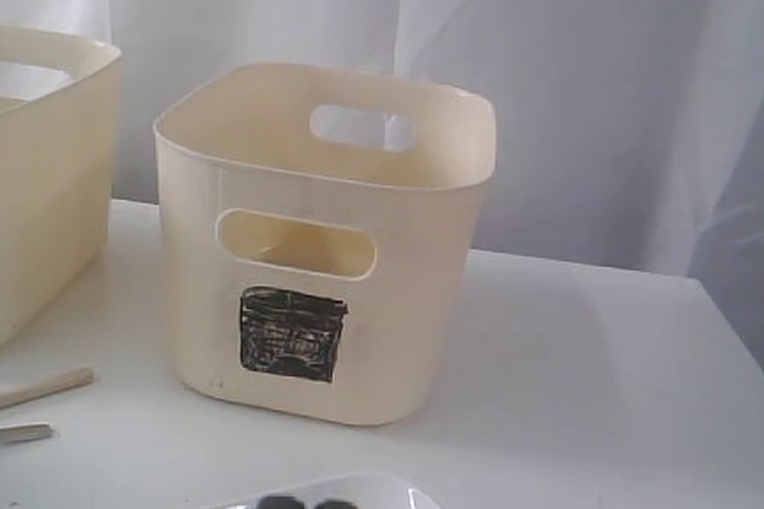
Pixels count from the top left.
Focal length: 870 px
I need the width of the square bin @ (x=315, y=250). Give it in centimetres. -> 15.5cm, roughly.
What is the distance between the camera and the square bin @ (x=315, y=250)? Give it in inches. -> Around 25.4in.
